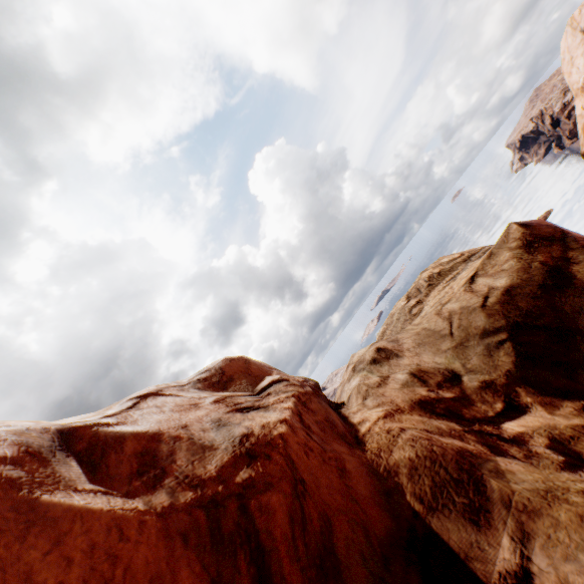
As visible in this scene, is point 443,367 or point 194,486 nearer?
point 194,486

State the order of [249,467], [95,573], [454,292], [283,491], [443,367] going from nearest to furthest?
[95,573]
[283,491]
[249,467]
[443,367]
[454,292]

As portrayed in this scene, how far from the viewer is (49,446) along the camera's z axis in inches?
148

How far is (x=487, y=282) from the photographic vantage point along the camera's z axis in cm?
775

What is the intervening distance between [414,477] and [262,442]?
2.09m

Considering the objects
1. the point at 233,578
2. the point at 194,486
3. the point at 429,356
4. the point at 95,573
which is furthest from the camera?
the point at 429,356

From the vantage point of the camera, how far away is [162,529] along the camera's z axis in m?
3.05

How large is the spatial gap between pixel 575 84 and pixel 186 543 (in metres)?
79.0

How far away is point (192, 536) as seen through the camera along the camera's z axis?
310cm

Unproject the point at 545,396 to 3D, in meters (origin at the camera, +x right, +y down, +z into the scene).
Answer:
(4.42, 1.83, 5.56)

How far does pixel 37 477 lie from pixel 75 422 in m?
1.56

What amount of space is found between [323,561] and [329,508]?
0.54 meters

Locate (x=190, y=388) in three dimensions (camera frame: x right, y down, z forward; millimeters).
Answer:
(-2391, 2280, 7629)

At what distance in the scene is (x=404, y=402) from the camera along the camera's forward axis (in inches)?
253

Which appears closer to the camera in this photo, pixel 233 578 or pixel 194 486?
pixel 233 578

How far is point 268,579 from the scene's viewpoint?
2949mm

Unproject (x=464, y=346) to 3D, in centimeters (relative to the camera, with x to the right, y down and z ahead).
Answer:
(399, 126, 740)

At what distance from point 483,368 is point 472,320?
1.22 meters

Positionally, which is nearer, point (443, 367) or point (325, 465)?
point (325, 465)

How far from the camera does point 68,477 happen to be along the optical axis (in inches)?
135

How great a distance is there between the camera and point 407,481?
170 inches

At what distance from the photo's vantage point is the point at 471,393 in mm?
6365

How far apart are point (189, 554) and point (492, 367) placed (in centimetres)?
623
